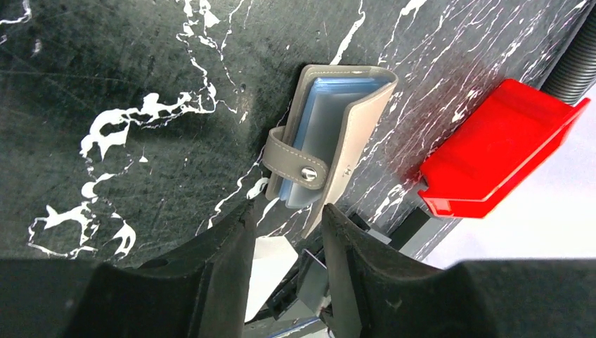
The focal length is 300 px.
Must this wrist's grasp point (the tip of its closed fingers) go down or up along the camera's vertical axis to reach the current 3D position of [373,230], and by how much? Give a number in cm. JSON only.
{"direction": "down", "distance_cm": 4.9}

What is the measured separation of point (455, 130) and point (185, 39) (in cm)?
33.9

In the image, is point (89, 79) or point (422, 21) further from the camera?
point (422, 21)

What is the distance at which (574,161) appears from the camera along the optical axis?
0.683 metres

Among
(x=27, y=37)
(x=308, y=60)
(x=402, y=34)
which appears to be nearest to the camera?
(x=27, y=37)

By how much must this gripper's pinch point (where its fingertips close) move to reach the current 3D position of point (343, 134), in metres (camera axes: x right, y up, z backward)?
(0.029, 0.037, -0.010)

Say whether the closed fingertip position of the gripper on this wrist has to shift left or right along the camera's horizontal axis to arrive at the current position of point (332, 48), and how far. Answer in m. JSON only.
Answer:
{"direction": "right", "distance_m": 0.025}

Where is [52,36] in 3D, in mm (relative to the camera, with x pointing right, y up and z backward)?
(-82, 46, -102)

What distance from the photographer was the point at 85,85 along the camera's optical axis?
11.7cm

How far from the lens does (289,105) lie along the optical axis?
18.5 cm

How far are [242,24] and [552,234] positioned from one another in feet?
2.813

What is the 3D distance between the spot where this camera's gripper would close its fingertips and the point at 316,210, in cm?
4.9

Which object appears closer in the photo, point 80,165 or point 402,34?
point 80,165

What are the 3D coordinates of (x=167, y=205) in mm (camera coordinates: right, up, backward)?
(-74, -20, -180)

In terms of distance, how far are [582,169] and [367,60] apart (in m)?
0.769

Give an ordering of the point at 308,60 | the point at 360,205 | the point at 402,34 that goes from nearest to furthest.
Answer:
the point at 308,60, the point at 402,34, the point at 360,205

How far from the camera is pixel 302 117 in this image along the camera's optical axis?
7.42 inches

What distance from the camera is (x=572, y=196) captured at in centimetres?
67.7

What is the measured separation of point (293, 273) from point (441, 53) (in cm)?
26.9

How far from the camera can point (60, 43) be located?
105 mm

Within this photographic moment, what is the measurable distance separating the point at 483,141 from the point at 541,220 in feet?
1.773

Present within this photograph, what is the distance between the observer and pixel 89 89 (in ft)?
0.389

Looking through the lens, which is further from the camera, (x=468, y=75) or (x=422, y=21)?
(x=468, y=75)

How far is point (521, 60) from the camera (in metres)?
0.342

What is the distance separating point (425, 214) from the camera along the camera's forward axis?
46.9 cm

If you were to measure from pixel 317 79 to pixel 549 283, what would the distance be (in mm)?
159

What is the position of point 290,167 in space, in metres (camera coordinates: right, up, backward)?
(-0.001, 0.003, -0.181)
